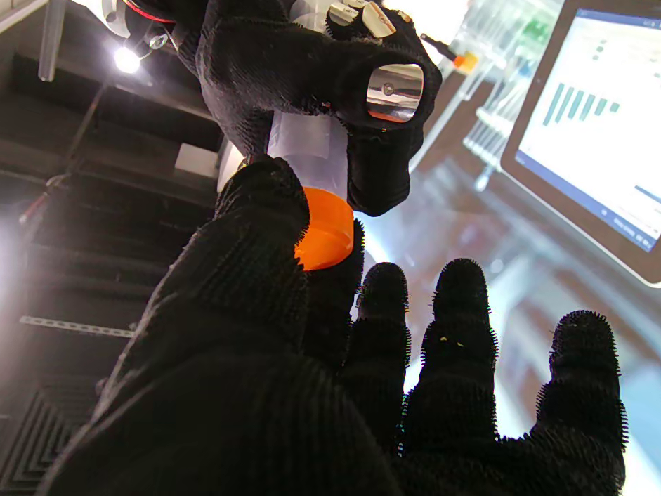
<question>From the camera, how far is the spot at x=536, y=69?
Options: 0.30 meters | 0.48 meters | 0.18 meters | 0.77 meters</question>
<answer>0.77 meters</answer>
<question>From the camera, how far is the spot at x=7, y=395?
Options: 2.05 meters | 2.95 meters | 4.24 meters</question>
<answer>2.05 meters</answer>
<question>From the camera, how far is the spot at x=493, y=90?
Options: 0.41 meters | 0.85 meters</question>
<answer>0.85 meters</answer>
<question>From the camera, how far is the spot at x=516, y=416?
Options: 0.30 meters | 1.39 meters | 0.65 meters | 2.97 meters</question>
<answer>0.65 meters</answer>
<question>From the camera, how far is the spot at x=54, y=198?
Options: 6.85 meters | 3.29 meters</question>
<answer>3.29 meters</answer>
